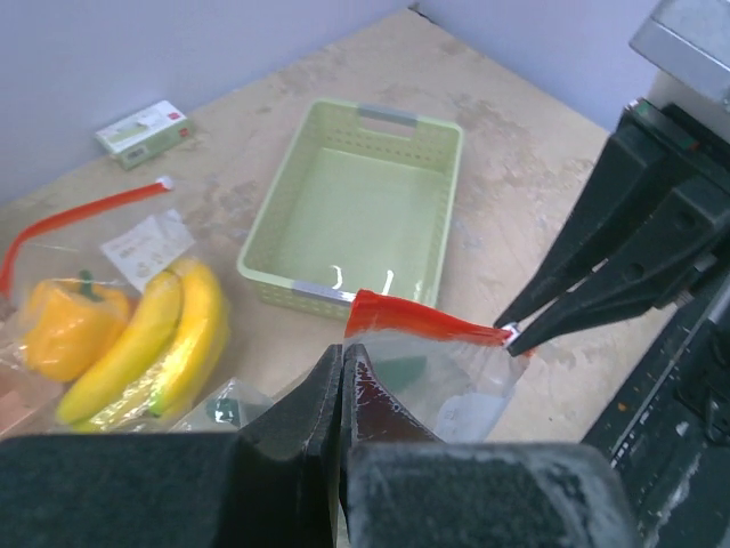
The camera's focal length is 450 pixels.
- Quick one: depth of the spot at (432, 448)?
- around 3.4cm
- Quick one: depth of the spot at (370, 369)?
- around 12.1cm
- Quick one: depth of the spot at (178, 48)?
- around 61.9cm
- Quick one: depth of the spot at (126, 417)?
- around 38.2cm
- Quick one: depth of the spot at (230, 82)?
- around 71.3cm
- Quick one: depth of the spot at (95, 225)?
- around 39.5cm
